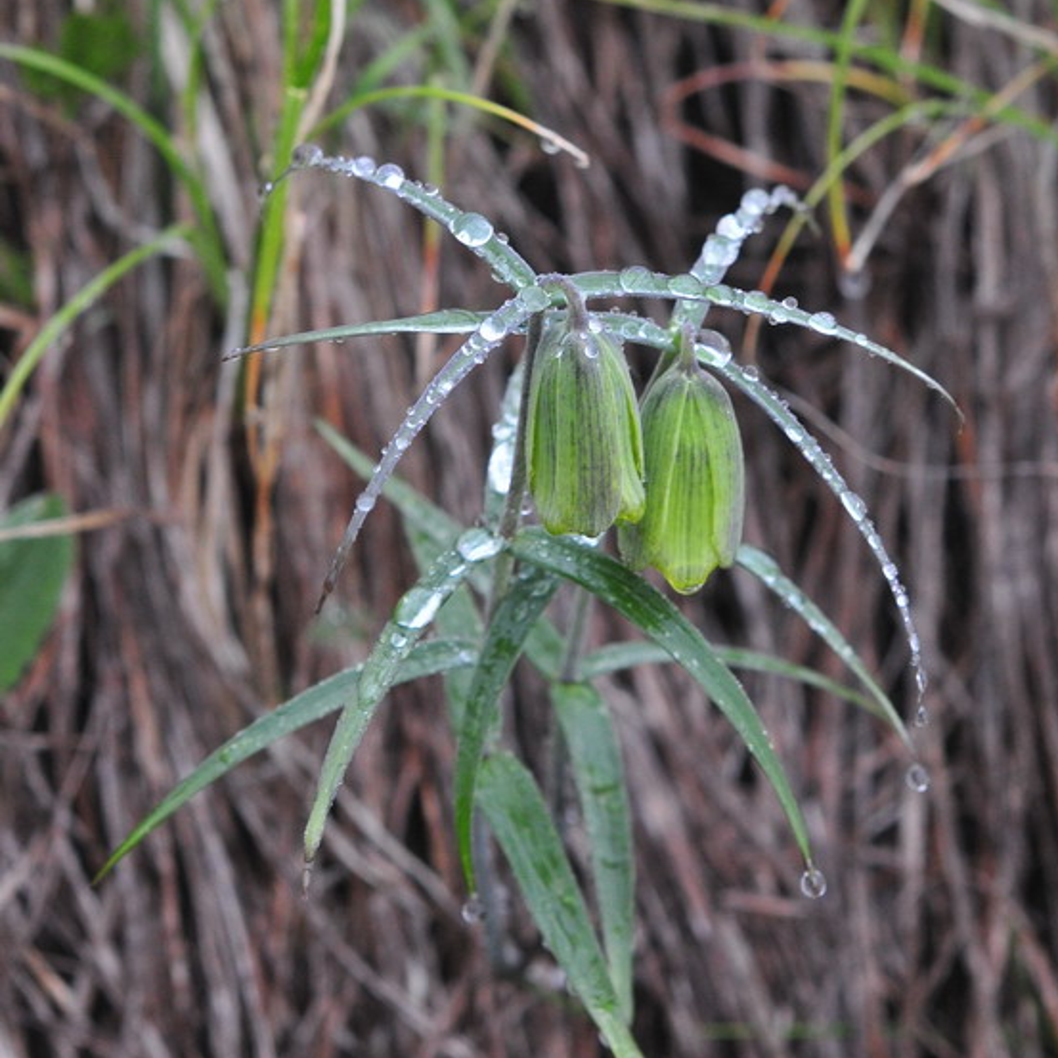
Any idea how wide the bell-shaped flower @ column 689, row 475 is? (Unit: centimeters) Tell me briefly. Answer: Looks like 1.2 centimetres.
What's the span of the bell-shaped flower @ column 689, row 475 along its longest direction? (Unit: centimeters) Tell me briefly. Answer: 3.1 centimetres, roughly.
